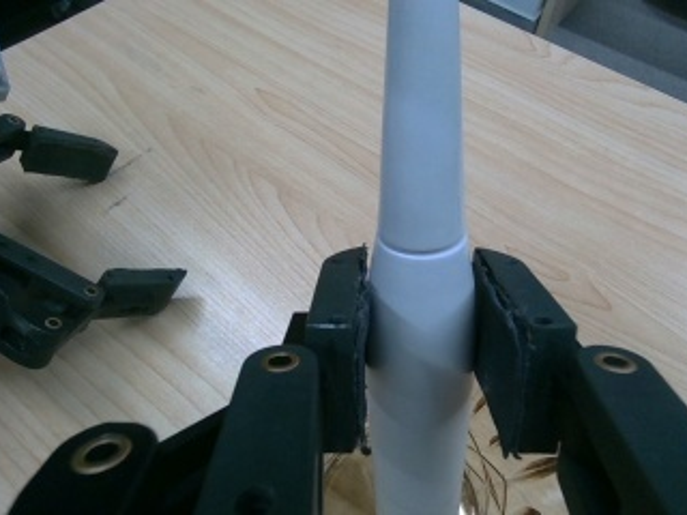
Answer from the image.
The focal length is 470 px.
[request] How far from the camera would you say the point at [123, 22] is?
[a] 0.36 m
[b] 0.59 m
[reply] a
[request] camera to the point at [561, 59] distance pls
[a] 0.21 m
[b] 0.52 m
[c] 0.33 m
[reply] c
[request] Which lies at the greater depth: the point at [391, 479] or the point at [308, 387]?
[a] the point at [308, 387]
[b] the point at [391, 479]
[reply] b
[request] In terms of distance to the camera, which is greater: the point at [312, 239] or the point at [408, 204]?
[a] the point at [312, 239]
[b] the point at [408, 204]
[reply] a
[request] What's the camera's distance to the point at [198, 110]?
[a] 0.64 m
[b] 1.33 m
[c] 0.31 m
[reply] c
